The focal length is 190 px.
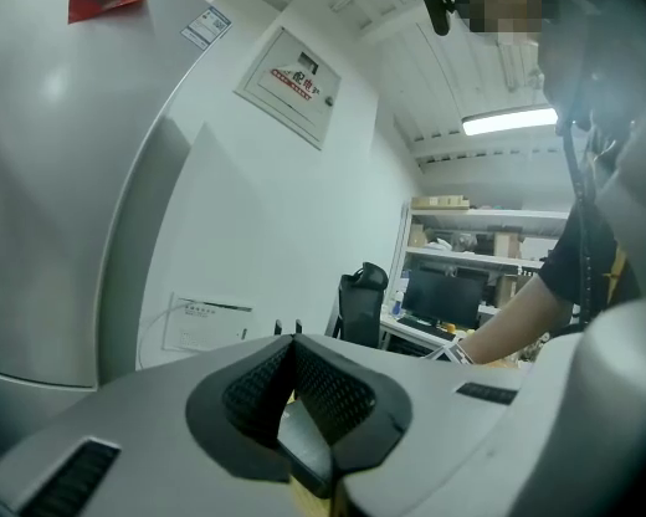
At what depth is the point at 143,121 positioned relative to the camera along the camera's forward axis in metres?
0.167

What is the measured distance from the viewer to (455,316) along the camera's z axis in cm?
131.6

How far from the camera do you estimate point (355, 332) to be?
112.0cm

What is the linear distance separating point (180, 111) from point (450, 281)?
1896 mm

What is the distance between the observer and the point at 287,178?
0.715 metres

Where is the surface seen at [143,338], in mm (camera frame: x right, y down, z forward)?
(-574, 285, 434)

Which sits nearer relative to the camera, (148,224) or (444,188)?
(148,224)

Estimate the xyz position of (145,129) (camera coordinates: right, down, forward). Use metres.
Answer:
(-0.274, -0.200, 0.175)

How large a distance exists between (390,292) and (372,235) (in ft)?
2.258

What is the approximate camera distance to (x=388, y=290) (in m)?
1.935

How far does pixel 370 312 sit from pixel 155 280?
3.978ft

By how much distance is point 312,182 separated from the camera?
2.649 feet

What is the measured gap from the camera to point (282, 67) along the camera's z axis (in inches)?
22.84

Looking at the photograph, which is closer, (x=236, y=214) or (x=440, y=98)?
(x=236, y=214)

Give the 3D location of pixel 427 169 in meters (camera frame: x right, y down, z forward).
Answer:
(1.545, -1.234, 2.401)

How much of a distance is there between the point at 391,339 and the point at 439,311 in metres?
0.447

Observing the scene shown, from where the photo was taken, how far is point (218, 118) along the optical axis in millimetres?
478

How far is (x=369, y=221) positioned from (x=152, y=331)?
1546 millimetres

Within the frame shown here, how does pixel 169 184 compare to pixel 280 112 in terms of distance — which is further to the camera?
pixel 280 112

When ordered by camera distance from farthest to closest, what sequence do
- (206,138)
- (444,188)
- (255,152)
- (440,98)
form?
(444,188) > (440,98) > (255,152) > (206,138)

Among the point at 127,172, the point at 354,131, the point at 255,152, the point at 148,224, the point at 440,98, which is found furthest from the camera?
the point at 440,98

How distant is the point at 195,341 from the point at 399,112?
8.463 feet

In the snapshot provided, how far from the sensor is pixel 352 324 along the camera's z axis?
3.596 feet
